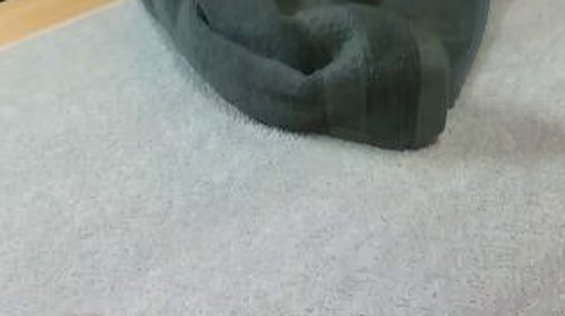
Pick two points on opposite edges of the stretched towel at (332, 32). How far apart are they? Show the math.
Physical size ≈ 20.3 cm
Opposite edges: (170, 36), (481, 30)
Apparent size = sqrt((481 - 170)^2 + (36 - 30)^2) = 311 px
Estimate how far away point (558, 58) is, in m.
0.704
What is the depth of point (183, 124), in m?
0.652
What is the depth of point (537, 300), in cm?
54.0
